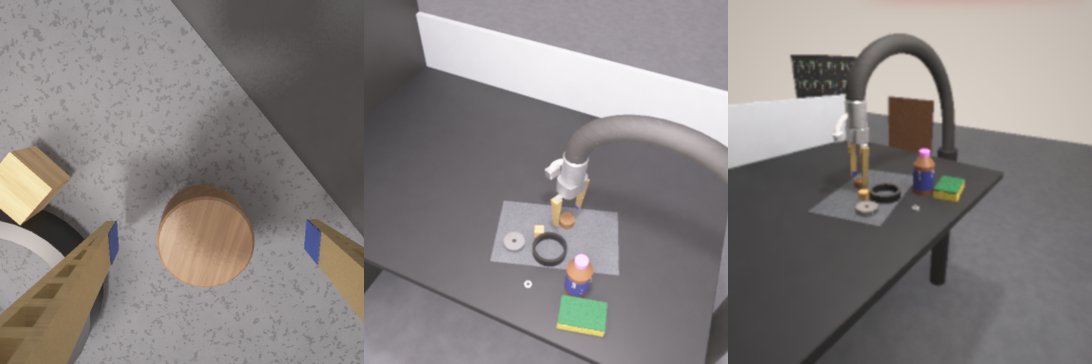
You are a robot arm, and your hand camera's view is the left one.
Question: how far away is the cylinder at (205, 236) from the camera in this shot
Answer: Around 139mm.

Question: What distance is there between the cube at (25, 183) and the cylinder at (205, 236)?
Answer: Around 81mm.

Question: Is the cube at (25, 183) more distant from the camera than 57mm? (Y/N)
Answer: Y.

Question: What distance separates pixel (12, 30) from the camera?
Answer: Around 143mm.

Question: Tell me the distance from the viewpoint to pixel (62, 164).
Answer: Around 157mm.

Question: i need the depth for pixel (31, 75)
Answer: Around 147mm.

